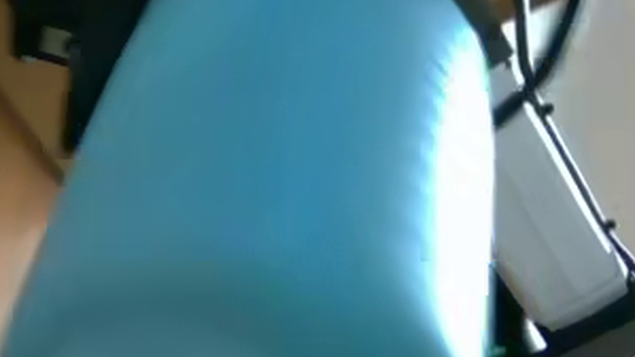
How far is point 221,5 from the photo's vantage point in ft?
0.350

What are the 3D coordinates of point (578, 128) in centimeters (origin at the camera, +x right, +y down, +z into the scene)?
(117.9, -22.0, 339.4)

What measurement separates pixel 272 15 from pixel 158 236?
4.5 centimetres

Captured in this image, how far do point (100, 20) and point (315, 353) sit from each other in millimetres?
88

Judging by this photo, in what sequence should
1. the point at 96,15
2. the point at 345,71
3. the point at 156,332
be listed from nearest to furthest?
1. the point at 156,332
2. the point at 345,71
3. the point at 96,15

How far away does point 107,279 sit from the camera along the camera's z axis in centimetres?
6.7

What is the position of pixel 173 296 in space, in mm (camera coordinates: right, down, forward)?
(-14, 12, 66)

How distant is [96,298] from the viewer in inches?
2.64

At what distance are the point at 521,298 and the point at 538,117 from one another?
0.109m

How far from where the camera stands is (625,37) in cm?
324.7

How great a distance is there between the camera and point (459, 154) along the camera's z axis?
96 millimetres

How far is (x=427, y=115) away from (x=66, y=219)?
1.90 inches

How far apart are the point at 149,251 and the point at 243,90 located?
2.8 cm

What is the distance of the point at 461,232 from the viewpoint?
3.38 inches

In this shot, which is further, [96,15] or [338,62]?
[96,15]

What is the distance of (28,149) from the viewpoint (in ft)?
2.783

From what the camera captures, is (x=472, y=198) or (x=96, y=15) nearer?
(x=472, y=198)

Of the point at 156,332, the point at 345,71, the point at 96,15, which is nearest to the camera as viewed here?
the point at 156,332

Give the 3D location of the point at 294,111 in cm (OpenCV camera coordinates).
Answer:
(-0.3, -0.8, 8.5)

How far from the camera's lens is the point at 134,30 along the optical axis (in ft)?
0.392

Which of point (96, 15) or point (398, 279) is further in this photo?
point (96, 15)

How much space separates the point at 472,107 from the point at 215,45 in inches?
1.54

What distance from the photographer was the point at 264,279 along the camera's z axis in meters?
0.066
